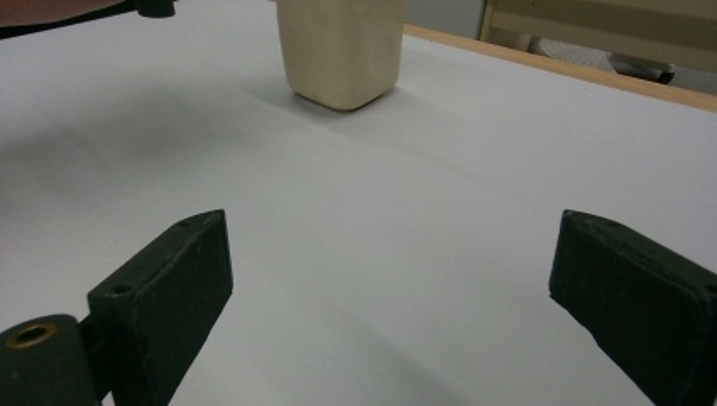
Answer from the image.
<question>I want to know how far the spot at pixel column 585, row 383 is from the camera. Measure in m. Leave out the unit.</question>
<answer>0.143</answer>
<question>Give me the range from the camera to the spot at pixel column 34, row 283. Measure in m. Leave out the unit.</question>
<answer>0.181</answer>
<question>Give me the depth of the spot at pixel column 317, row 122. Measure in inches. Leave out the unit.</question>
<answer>11.5</answer>
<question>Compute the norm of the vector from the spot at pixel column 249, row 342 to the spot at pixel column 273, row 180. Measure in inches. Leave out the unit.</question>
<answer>4.4</answer>
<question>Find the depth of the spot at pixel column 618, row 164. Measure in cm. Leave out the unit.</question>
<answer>24.7</answer>
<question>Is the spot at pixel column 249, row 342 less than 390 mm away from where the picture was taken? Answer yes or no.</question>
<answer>yes</answer>
